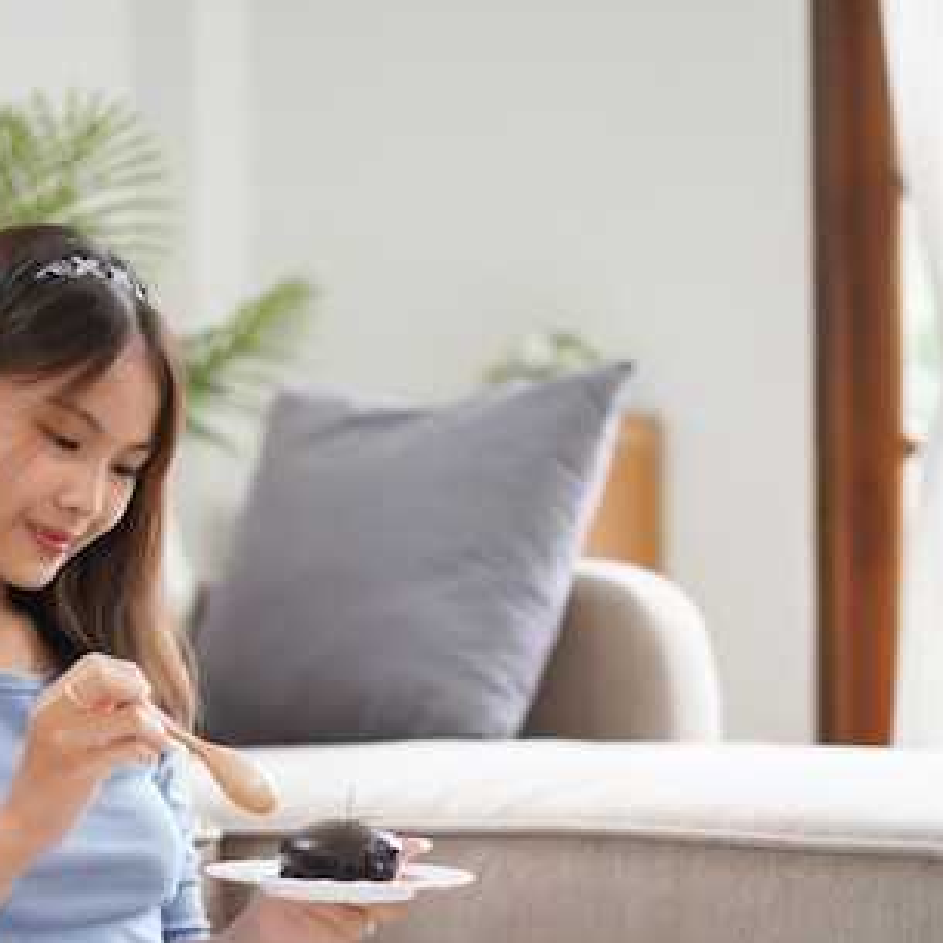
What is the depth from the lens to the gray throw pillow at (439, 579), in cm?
367.5
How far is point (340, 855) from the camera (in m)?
2.60
